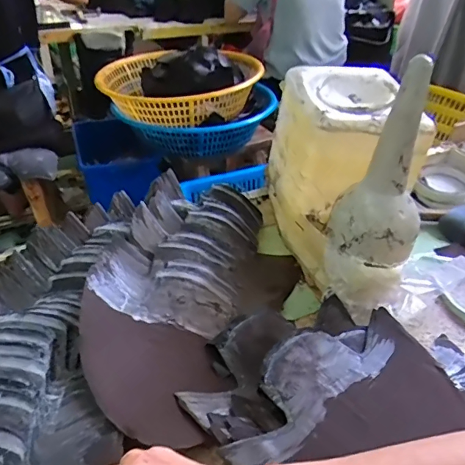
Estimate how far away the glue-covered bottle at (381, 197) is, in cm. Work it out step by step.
Edge pixels: (432, 59), (342, 300)
Real span ~ 25.1 cm
Apparent span = sqrt((432 - 342)**2 + (300 - 59)**2) = 257 px
Focal length ~ 450 px
Distance = focal length * real span / apparent span = 450 * 25.1 / 257 = 43.9 cm
